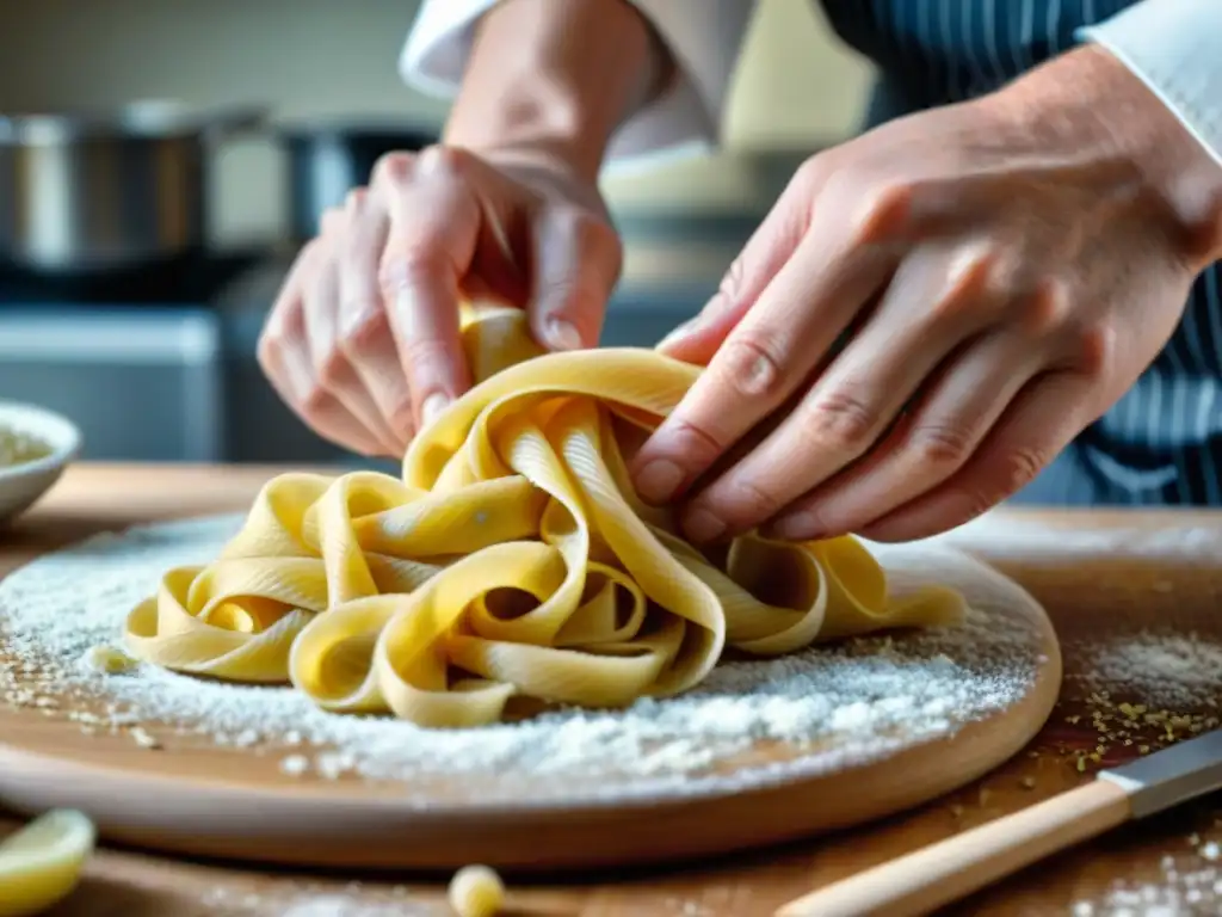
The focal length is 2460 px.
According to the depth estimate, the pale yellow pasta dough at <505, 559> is 69.7 centimetres from the camera.
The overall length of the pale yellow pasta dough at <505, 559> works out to 24.0 centimetres.
